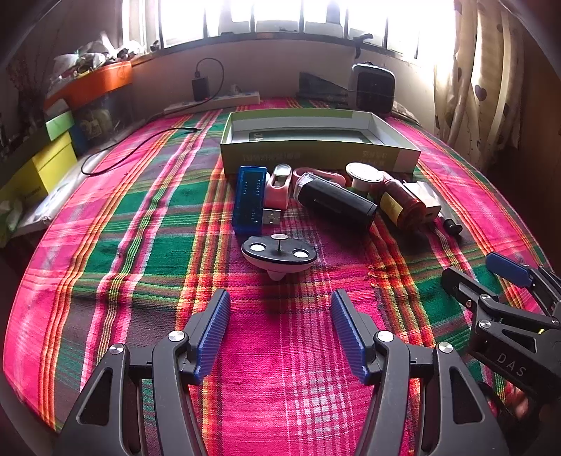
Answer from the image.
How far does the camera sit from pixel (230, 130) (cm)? 27.3 centimetres
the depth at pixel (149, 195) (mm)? 204 millimetres
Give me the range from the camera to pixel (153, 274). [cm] 13.7 centimetres
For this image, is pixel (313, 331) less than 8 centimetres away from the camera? nope
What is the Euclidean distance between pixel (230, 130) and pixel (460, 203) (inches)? 12.9 inches
